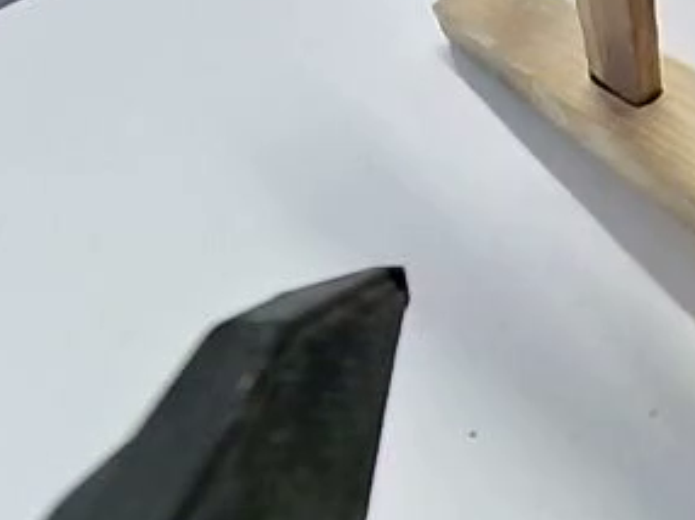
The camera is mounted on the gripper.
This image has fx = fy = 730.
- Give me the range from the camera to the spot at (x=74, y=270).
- approx. 31.0 cm
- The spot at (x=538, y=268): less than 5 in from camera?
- no
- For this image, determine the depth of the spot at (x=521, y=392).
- approx. 20.0 cm
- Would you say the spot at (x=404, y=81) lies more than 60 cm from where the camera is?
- no
